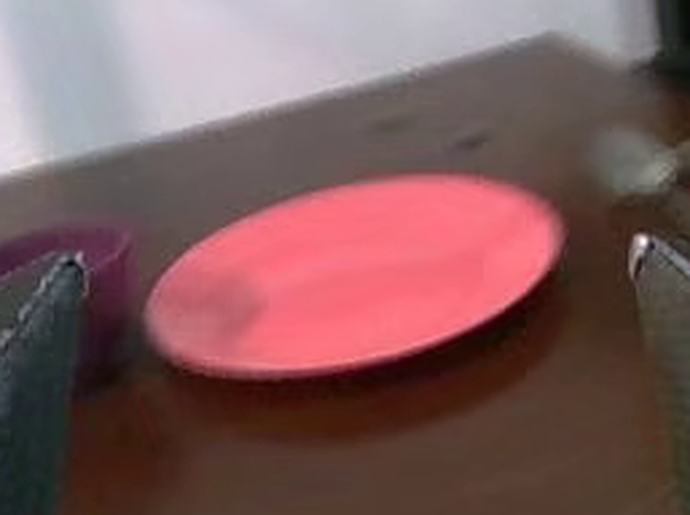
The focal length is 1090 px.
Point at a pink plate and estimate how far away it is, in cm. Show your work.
Position in the image: (366, 274)
Edge pixels: (146, 322), (562, 230)
Size in the image = sqrt((562 - 146)**2 + (322 - 230)**2) = 426 px
Physical size ~ 19.9 cm
Depth = focal length * physical size / size in the image = 1090 * 19.9 / 426 = 50.9 cm
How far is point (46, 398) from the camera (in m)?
0.095
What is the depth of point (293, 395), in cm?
44.2
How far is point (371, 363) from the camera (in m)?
0.439
